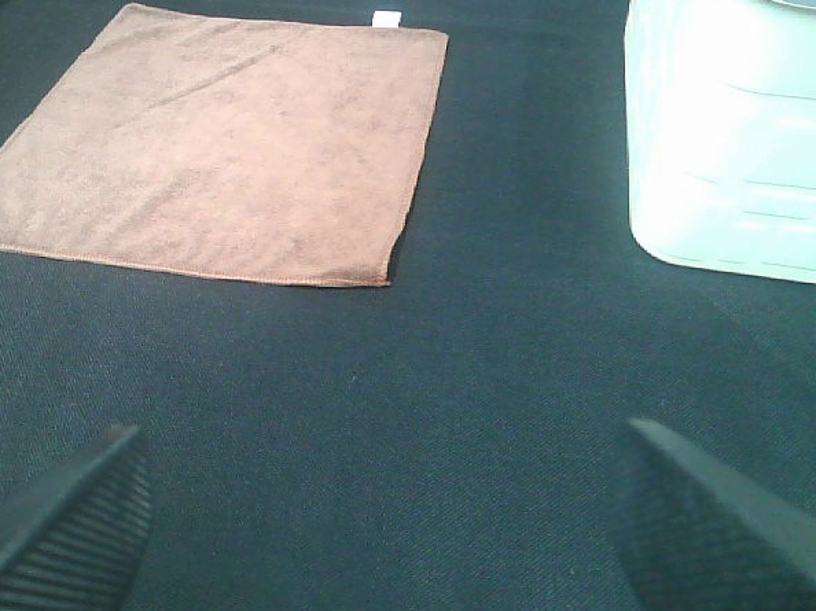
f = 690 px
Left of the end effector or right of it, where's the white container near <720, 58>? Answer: Right.
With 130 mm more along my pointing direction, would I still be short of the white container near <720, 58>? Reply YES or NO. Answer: YES.
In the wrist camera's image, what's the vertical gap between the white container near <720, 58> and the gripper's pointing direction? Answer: 59 mm up.
